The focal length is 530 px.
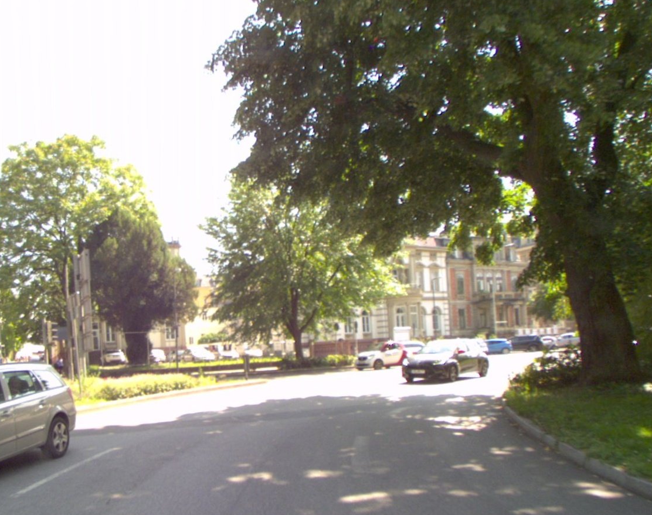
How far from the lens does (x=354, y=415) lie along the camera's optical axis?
12.7 m

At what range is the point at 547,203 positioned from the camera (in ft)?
42.4

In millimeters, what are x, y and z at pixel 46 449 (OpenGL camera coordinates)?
(-3976, -2689, -6665)

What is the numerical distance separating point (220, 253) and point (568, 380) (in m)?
25.0

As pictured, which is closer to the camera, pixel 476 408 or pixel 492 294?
pixel 476 408

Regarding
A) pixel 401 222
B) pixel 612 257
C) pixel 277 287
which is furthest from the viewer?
pixel 277 287

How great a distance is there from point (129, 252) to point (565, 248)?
31183mm

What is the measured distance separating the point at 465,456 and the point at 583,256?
19.7 feet

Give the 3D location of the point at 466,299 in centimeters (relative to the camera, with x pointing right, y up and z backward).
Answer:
(1542, -543, -6951)

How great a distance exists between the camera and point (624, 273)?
461 inches

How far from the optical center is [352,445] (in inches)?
353

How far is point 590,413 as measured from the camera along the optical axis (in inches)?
412

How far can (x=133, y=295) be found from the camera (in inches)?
1466

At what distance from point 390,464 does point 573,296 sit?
24.0 ft

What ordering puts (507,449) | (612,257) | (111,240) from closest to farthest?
(507,449), (612,257), (111,240)

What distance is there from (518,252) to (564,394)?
6713 cm

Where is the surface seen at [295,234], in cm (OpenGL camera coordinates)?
(-238, 148, -3699)

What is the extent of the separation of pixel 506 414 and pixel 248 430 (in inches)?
217

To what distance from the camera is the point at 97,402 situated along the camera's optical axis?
46.7 feet

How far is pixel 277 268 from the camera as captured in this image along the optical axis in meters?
33.6

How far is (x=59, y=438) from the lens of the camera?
6.96 m

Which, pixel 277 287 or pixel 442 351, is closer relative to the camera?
pixel 442 351

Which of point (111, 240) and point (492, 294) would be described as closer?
point (111, 240)
